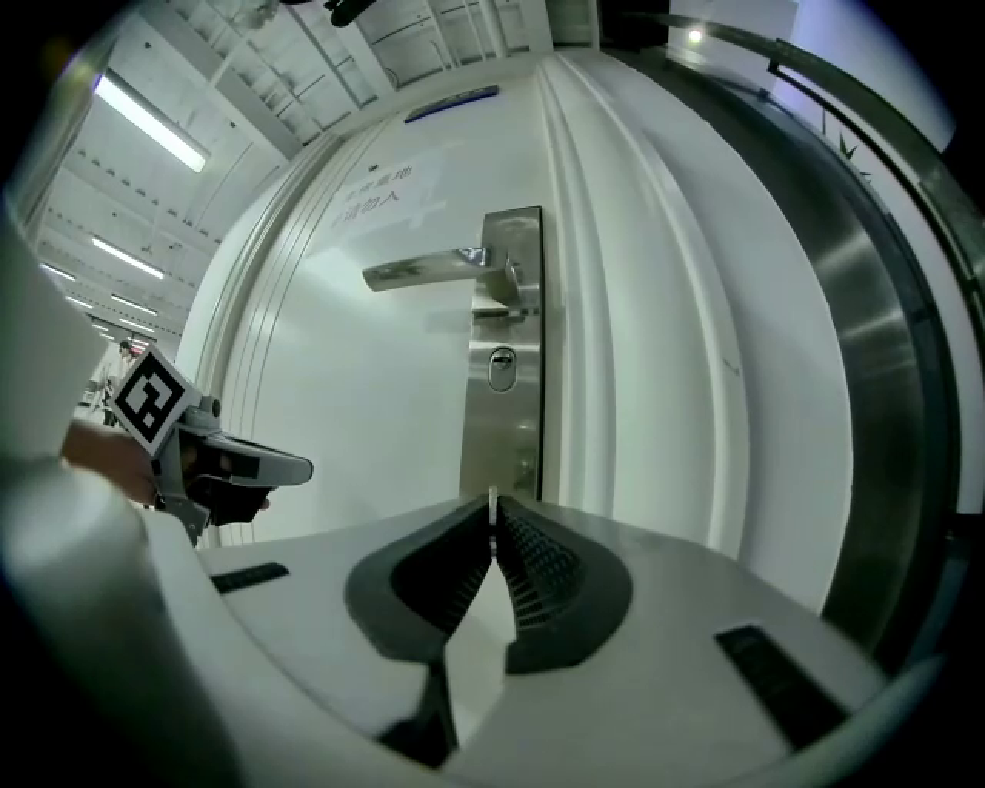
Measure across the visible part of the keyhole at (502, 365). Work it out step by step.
Actual span ≈ 3.9 cm
Edges: (502, 347), (502, 393)
Span in the image = 393 - 347 = 46 px
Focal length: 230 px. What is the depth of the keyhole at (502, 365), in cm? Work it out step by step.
Depth = focal length × actual span / span in the image = 230 × 3.9 / 46 = 19.5 cm
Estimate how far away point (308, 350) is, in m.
0.284
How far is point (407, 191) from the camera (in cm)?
30.5
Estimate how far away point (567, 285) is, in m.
0.179
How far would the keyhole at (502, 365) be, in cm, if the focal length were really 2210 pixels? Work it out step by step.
Depth = focal length × actual span / span in the image = 2210 × 3.9 / 46 = 187.4 cm
